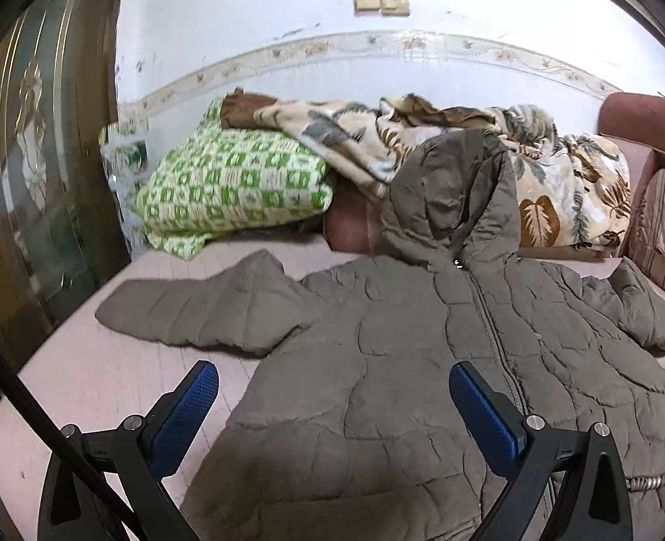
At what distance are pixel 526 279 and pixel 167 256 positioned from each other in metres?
0.742

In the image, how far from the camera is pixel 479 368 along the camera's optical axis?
22.6cm

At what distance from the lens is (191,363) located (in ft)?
0.951

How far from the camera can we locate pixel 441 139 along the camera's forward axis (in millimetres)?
383

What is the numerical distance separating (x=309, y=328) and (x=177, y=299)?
0.243m

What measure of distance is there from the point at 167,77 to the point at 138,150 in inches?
13.05

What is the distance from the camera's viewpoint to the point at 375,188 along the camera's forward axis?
1.627 ft

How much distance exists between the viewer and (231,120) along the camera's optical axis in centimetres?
59.7

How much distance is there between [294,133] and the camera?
19.56 inches

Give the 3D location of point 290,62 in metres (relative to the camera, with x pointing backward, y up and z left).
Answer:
(-0.679, 0.654, 0.131)

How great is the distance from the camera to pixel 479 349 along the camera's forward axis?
0.818 feet

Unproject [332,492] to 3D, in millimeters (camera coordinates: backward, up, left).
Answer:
(-137, -144, 0)

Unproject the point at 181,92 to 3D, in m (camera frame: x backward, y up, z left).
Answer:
(-0.751, 0.667, 0.561)

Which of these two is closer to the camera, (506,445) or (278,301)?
(506,445)

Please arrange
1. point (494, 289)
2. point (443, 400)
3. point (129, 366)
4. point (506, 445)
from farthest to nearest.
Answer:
1. point (494, 289)
2. point (129, 366)
3. point (443, 400)
4. point (506, 445)

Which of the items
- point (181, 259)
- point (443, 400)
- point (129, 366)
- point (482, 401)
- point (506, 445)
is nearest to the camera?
point (506, 445)

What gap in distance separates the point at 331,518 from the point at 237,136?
669 millimetres

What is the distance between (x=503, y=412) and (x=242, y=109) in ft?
2.529

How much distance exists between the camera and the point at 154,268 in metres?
0.544

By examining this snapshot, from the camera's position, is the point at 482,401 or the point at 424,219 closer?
the point at 482,401

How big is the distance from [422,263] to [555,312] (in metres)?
0.218

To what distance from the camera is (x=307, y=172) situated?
1.536 feet

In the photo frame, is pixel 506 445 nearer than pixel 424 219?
Yes
